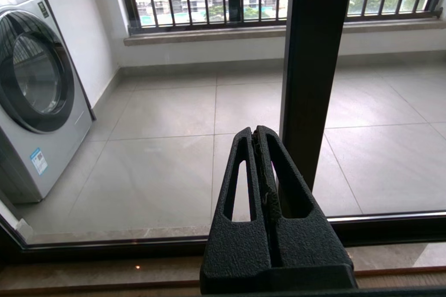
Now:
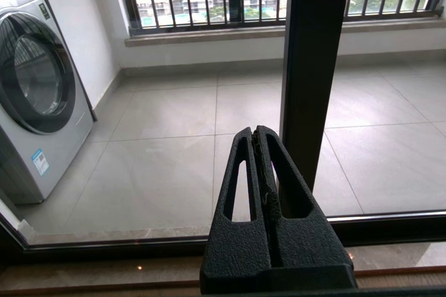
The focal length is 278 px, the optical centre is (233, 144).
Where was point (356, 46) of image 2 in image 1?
[356, 46]
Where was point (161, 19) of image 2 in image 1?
[160, 18]
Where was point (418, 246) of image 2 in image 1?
[416, 247]
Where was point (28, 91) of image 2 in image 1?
[26, 89]
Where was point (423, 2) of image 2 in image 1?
[422, 3]
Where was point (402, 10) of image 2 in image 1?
[401, 11]
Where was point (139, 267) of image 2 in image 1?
[138, 267]
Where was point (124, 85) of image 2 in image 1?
[123, 84]
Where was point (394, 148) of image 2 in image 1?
[393, 148]
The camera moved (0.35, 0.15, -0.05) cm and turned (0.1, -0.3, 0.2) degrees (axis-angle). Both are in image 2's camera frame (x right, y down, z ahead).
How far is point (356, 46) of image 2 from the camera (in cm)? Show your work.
In image 1: (356, 46)
Lens distortion: small
Without the rotation = (356, 46) rotated by (-0.1, 0.3, -0.2) degrees = (357, 46)
Shift in x = 357 - 356 = 1 px, too small to triangulate
Estimated depth ~ 207.8 cm
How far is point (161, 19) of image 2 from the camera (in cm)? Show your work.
In image 1: (160, 18)
Lens distortion: small
Without the rotation = (160, 18) rotated by (-0.1, 0.3, -0.2) degrees = (161, 19)
Shift in x = 161 - 161 = 0 px, too small to triangulate
Estimated depth ~ 211.0 cm
